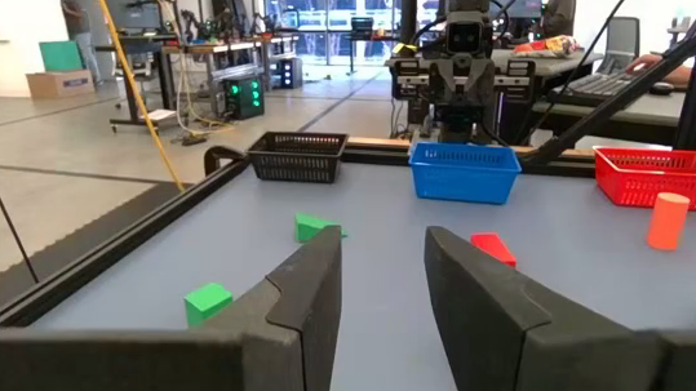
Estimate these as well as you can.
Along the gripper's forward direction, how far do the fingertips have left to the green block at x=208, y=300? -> Roughly 0.19 metres
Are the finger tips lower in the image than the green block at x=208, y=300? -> No
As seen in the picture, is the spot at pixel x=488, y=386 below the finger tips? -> Yes
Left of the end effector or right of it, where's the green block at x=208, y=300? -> Left
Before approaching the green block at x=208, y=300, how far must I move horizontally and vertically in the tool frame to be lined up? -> Left 0.13 metres, down 0.16 metres
